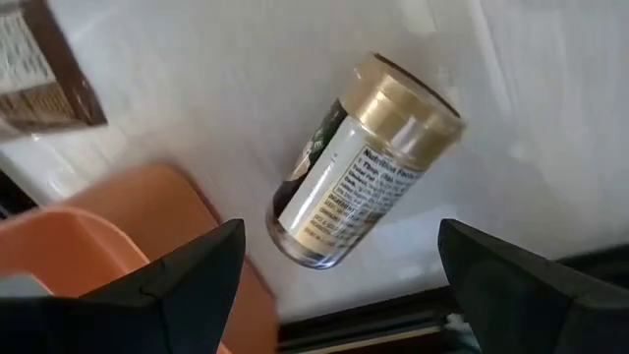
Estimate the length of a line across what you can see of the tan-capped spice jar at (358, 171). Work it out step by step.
Physical size ≈ 5.2 cm
Endpoints: (315, 133), (395, 204)
Size in pixels = sqrt((395 - 315)^2 + (204 - 133)^2) = 107 px
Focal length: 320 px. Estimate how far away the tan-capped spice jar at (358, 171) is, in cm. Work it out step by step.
Distance from the camera = focal length * physical size / size in pixels = 320 * 5.2 / 107 = 15.6 cm
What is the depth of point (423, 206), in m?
0.221
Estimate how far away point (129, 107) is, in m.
0.213
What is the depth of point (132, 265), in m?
0.278
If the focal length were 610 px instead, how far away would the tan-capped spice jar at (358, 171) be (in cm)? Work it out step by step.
Distance from the camera = focal length * physical size / size in pixels = 610 * 5.2 / 107 = 29.6 cm
